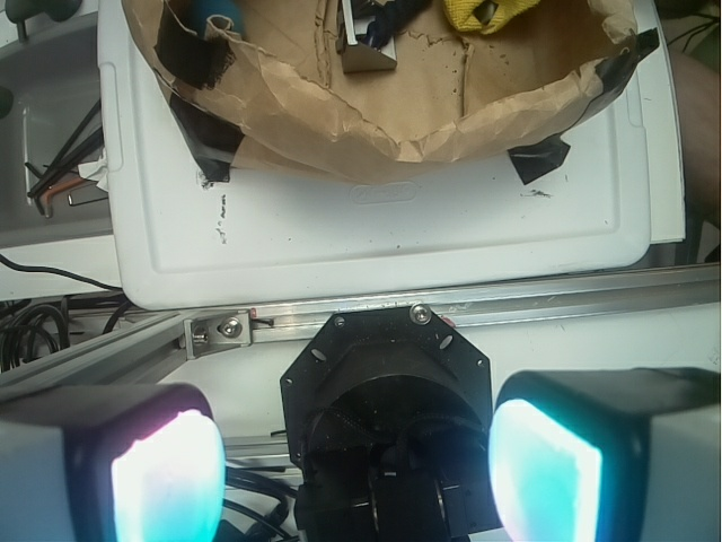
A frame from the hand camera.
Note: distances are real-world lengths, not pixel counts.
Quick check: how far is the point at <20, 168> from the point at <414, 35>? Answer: Approximately 15.0 inches.
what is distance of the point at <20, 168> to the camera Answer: Approximately 13.2 inches.
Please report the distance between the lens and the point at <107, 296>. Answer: Approximately 11.9 inches.
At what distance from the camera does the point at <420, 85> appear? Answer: Approximately 10.1 inches.
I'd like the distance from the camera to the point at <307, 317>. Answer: Approximately 10.7 inches.
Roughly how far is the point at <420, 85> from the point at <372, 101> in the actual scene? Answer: Approximately 1.4 inches.
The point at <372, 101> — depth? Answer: Approximately 10.1 inches.
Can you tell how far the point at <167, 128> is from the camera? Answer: Approximately 10.5 inches.
